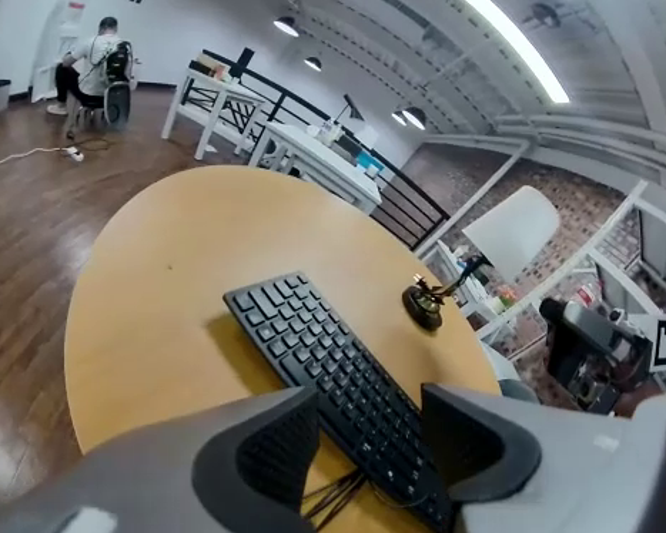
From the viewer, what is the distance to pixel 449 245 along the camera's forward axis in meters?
2.917

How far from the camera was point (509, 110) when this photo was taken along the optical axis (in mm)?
2291

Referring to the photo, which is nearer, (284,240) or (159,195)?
(159,195)

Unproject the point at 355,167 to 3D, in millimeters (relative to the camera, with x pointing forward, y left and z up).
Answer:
(1768, -188, 849)

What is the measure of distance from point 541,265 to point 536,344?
79.7cm

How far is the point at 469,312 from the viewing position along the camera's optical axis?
1252 mm

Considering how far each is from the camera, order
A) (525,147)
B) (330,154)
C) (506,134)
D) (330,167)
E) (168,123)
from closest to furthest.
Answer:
(330,167), (330,154), (168,123), (525,147), (506,134)

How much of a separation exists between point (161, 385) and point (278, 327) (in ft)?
0.409

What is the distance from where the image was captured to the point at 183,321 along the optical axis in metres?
0.194

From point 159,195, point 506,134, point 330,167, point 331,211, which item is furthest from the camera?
point 506,134

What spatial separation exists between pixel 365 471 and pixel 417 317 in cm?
38.4

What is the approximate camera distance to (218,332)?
209mm

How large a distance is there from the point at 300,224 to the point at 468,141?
206.02 inches

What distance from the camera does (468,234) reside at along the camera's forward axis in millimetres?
412

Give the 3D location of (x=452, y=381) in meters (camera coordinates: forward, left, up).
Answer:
(0.402, -0.266, -0.254)

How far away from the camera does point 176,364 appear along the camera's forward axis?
16.1cm

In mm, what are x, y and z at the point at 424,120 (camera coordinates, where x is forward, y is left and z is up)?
(3489, -1667, 2784)

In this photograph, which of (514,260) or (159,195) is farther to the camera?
(514,260)

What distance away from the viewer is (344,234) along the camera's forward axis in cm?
60.6

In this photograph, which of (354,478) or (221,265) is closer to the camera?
(354,478)

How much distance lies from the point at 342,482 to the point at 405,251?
822 mm

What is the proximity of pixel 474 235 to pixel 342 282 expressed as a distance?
0.956ft

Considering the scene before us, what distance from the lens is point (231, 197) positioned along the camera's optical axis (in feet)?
1.332
